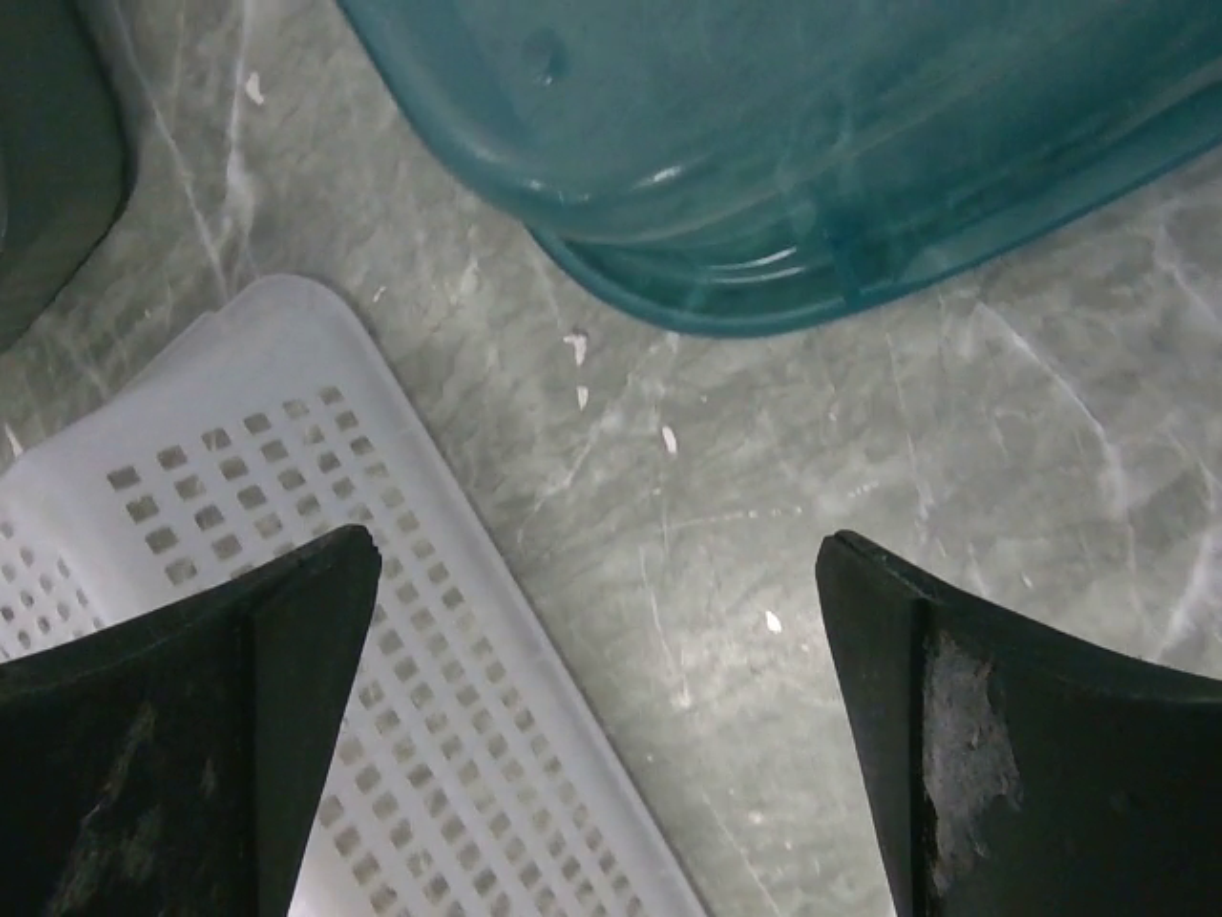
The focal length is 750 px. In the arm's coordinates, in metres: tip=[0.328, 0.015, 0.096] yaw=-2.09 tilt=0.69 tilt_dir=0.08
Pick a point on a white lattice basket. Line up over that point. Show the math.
White lattice basket: at (482, 797)
Going straight down, the gripper lands at: (738, 426)
Error right in the picture ≈ -0.072 m
Error up in the picture ≈ -0.132 m
Picture right, in the arm's axes = (cos(yaw), sin(yaw)) = (cos(-2.09), sin(-2.09)) = (-0.496, -0.868)
Picture up, in the arm's axes = (-sin(yaw), cos(yaw)) = (0.868, -0.496)
Move = error right × picture right + error up × picture up = -0.072 × (-0.496, -0.868) + (-0.132) × (0.868, -0.496) = (-0.079, 0.128) m
New position = tip + move = (0.328, 0.015) + (-0.079, 0.128) = (0.249, 0.143) m
Distance to move = √((-0.079)² + 0.128²) = 0.150 m
Lined up before moving (within 0.02 m)? 0.150 ≥ 0.02, so no
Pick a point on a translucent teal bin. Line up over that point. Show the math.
Translucent teal bin: at (739, 167)
Going straight down, the gripper lands at: (738, 426)
Error right in the picture ≈ -0.002 m
Error up in the picture ≈ 0.072 m
Picture right, in the arm's axes = (cos(yaw), sin(yaw)) = (cos(-2.09), sin(-2.09)) = (-0.496, -0.868)
Picture up, in the arm's axes = (-sin(yaw), cos(yaw)) = (0.868, -0.496)
Move = error right × picture right + error up × picture up = -0.002 × (-0.496, -0.868) + 0.072 × (0.868, -0.496) = (0.063, -0.034) m
New position = tip + move = (0.328, 0.015) + (0.063, -0.034) = (0.391, -0.019) m
Distance to move = √(0.063² + (-0.034)²) = 0.072 m
Lined up before moving (within 0.02 m)? 0.072 ≥ 0.02, so no
